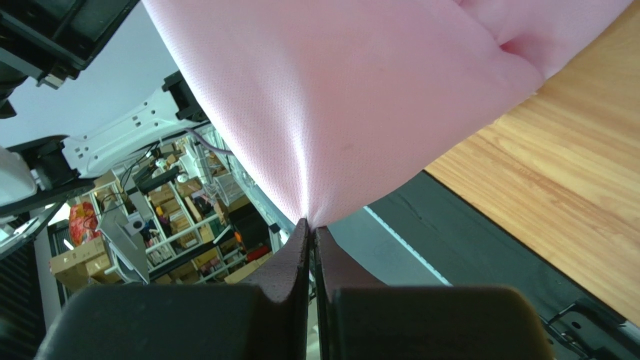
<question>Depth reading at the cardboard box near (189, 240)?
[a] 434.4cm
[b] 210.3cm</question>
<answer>a</answer>
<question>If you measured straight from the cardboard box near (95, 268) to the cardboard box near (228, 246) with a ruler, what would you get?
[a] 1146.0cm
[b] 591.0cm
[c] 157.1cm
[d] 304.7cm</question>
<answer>c</answer>
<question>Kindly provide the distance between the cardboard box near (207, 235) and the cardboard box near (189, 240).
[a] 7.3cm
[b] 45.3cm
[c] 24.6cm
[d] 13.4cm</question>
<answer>c</answer>
